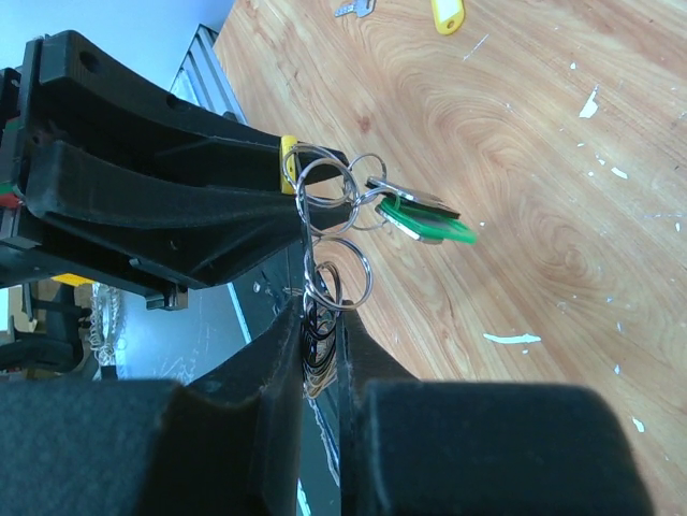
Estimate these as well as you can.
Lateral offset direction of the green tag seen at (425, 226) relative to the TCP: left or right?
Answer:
The green tag seen at (425, 226)? right.
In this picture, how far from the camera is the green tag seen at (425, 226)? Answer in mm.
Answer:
Estimated at 187 millimetres.
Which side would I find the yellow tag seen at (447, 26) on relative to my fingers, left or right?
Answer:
For the yellow tag seen at (447, 26), it's right.
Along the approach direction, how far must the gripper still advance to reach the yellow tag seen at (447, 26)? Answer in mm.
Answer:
Close to 241 millimetres.
